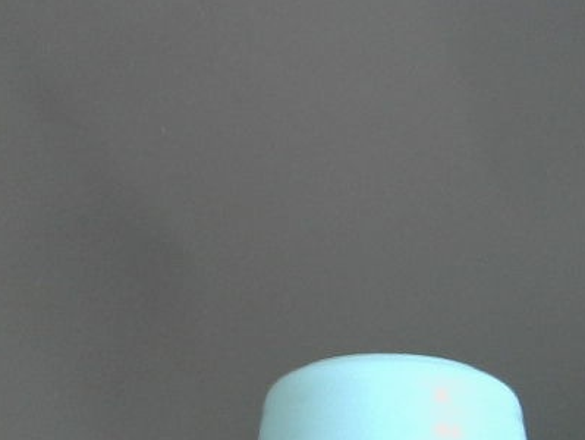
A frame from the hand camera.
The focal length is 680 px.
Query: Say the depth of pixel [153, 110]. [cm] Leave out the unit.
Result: 28.8
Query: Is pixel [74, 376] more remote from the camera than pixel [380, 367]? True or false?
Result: True
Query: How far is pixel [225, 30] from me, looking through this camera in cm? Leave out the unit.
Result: 28.4
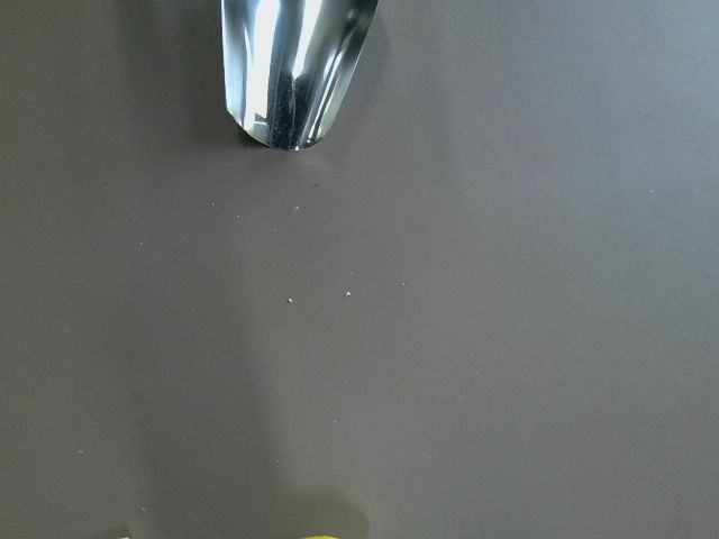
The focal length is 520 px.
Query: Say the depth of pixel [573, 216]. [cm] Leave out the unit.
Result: 36.2
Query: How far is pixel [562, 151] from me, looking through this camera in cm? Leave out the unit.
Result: 36.2
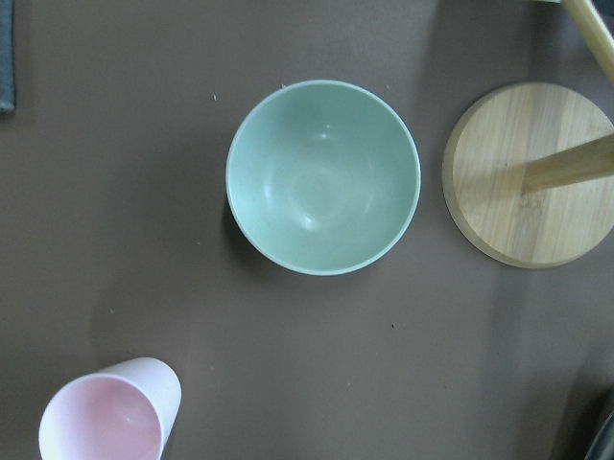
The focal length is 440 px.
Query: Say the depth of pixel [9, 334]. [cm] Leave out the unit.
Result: 35.4
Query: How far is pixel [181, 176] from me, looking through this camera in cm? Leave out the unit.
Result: 36.0
